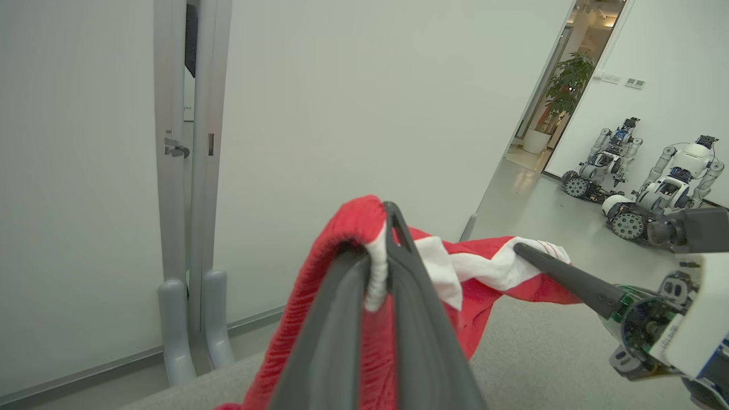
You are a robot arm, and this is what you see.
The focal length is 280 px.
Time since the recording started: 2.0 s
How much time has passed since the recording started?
2.0 s have passed since the recording started.
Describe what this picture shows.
A gripper holds up a red and white piece of fabric while another robot gripper holds it at the right, with white panels behind and two wheeled robots in the background.
what depth is the garment at pixel (348, 233) at
In centimetres, please. No need to be exact. Reply in plain English.
Roughly 8 cm from the viewpoint.
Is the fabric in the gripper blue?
No, it's red and white.
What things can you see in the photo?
I can see red and white fabric, robot grippers, white panels, two wheeled robots and a green plant.
Under 72 cm from the camera, the grey post at pixel (176, 171)?
Yep.
